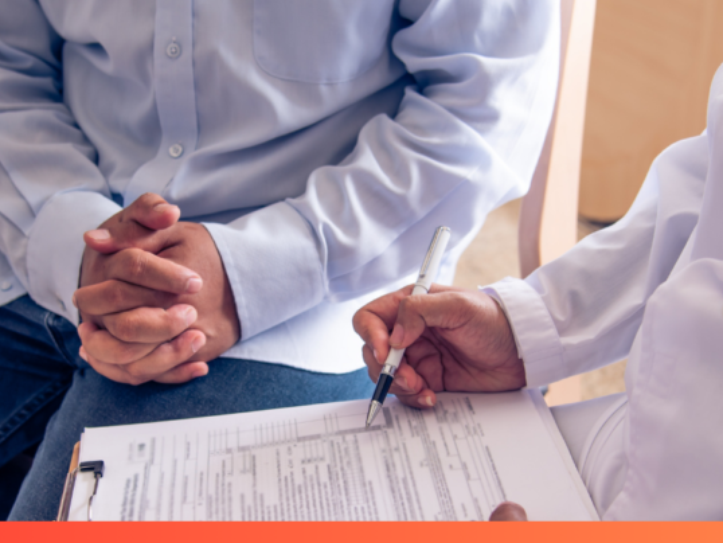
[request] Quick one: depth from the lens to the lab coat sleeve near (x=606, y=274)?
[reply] Roughly 60.1 centimetres.
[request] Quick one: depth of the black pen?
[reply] Roughly 58.2 centimetres.
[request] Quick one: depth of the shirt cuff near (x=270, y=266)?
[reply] Roughly 64.0 centimetres.
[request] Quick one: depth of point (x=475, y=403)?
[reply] Roughly 58.2 centimetres.
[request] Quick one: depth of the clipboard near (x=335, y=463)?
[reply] Roughly 54.3 centimetres.
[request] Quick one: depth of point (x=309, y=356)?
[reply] Roughly 67.3 centimetres.
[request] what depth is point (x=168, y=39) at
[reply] Its depth is about 65.7 centimetres.
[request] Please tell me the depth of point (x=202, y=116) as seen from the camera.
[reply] That's 68.9 centimetres.
